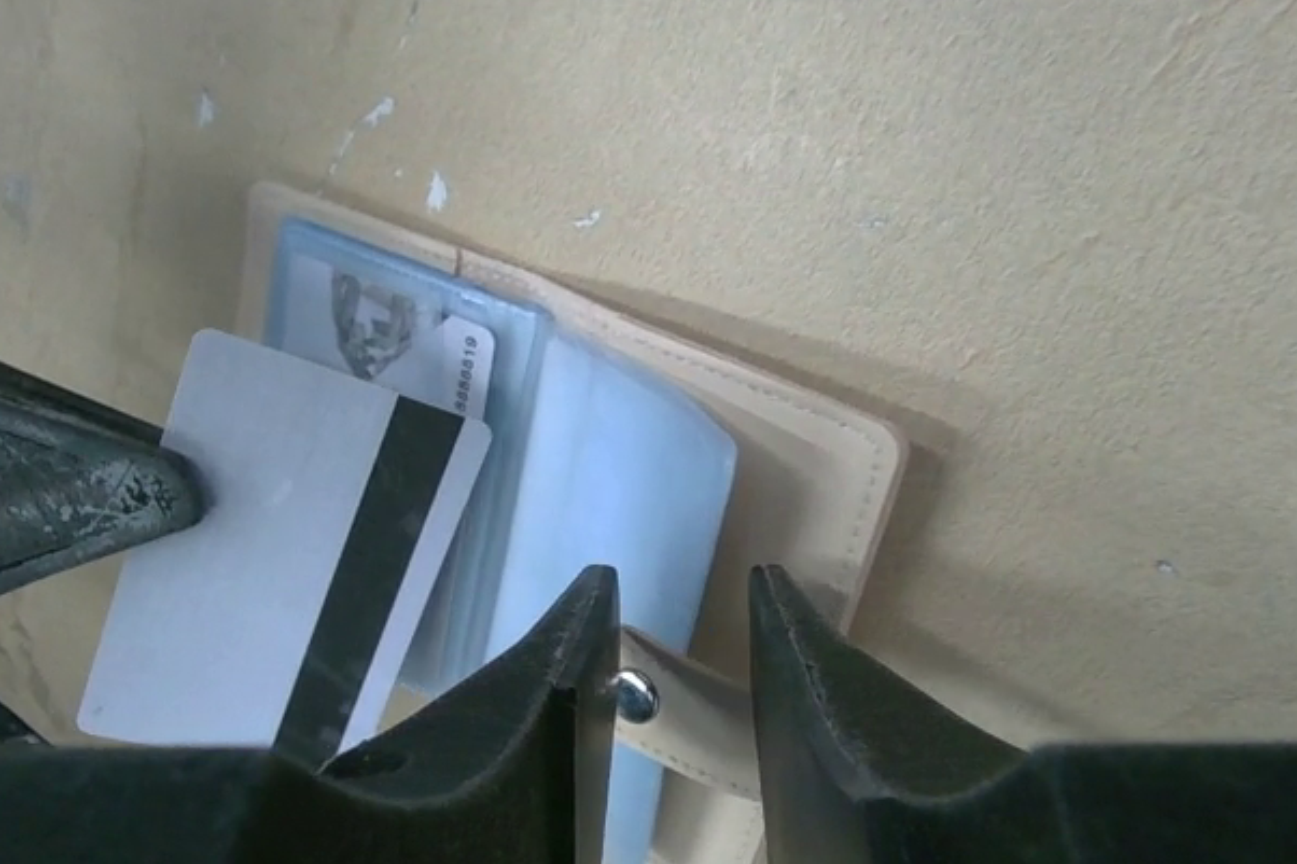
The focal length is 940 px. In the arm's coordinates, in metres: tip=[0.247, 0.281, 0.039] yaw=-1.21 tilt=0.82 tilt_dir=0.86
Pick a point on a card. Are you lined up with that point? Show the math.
Card: at (266, 610)
Where the gripper would land if it went straight down: (714, 564)
Offset right in the image ≈ -0.082 m
Offset up in the image ≈ -0.013 m
Image right, in the arm's axes = (cos(yaw), sin(yaw)) = (cos(-1.21), sin(-1.21)) = (0.353, -0.936)
Image up, in the arm's axes = (-sin(yaw), cos(yaw)) = (0.936, 0.353)
Move = offset right × image right + offset up × image up = -0.082 × (0.353, -0.936) + (-0.013) × (0.936, 0.353) = (-0.041, 0.072) m
Goal = tip + move = (0.247, 0.281) + (-0.041, 0.072) = (0.206, 0.353) m
Distance to move = √((-0.041)² + 0.072²) = 0.083 m
Lined up (within 0.02 m)? 0.083 ≥ 0.02, so no
